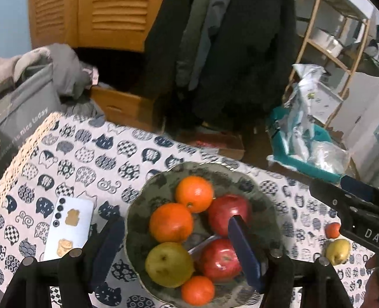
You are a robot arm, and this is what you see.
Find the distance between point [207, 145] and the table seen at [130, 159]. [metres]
0.455 metres
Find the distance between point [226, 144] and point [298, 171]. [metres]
0.343 metres
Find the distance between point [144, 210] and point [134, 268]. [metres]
0.112 metres
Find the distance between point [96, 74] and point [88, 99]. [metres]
0.132 metres
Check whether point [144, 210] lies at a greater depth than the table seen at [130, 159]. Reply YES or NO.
NO
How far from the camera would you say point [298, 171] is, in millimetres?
511 millimetres
